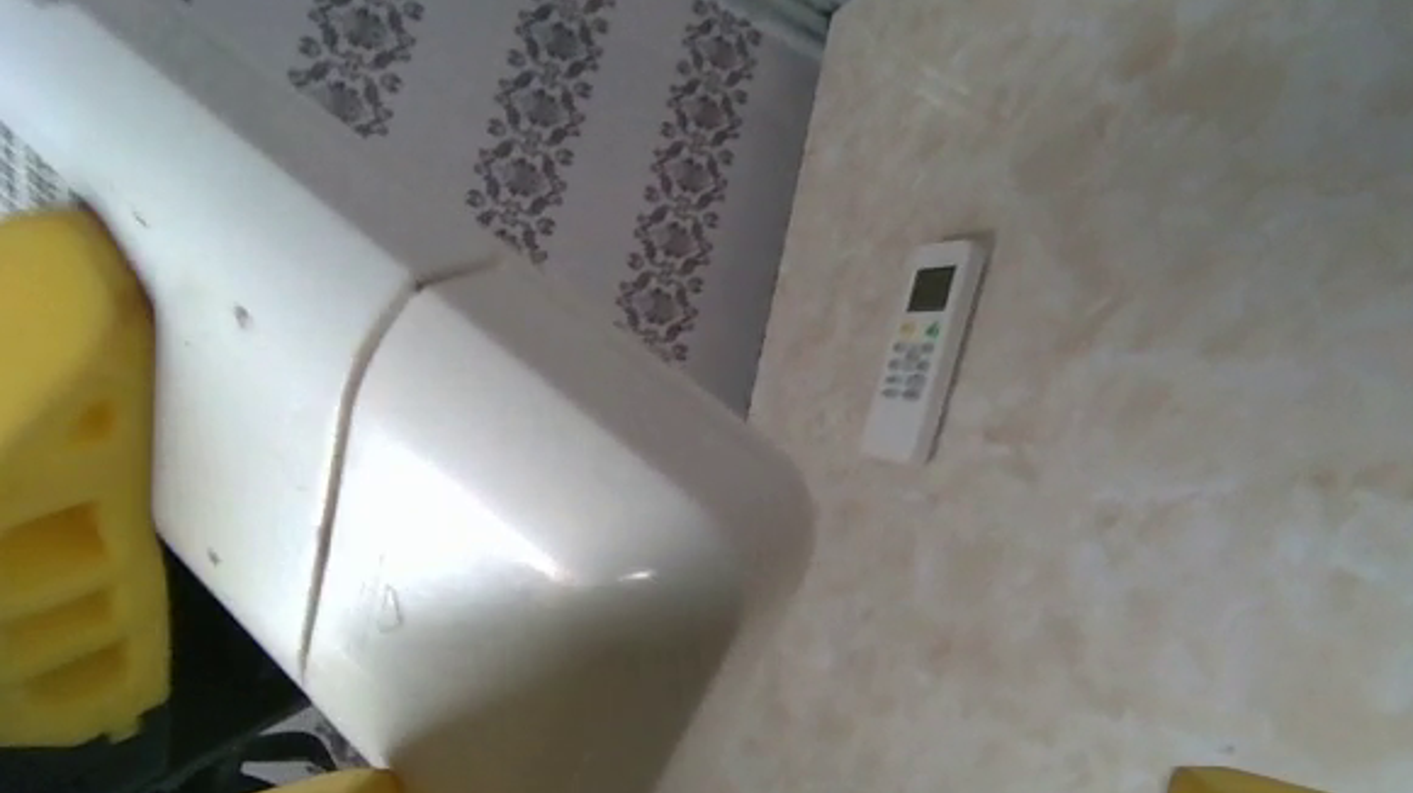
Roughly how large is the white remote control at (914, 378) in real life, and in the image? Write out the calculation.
True span ≈ 13.1 cm
Endpoints: (892, 461), (953, 241)
Span in the image = sqrt((953 - 892)^2 + (461 - 241)^2) = 228 px
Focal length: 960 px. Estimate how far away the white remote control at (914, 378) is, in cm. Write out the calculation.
Distance = focal length * true span / span in the image = 960 * 13.1 / 228 = 55.2 cm
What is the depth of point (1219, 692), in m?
0.35
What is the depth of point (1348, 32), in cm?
37.6
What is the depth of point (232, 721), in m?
0.14
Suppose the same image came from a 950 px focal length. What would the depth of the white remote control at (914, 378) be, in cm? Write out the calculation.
Distance = focal length * true span / span in the image = 950 * 13.1 / 228 = 54.6 cm
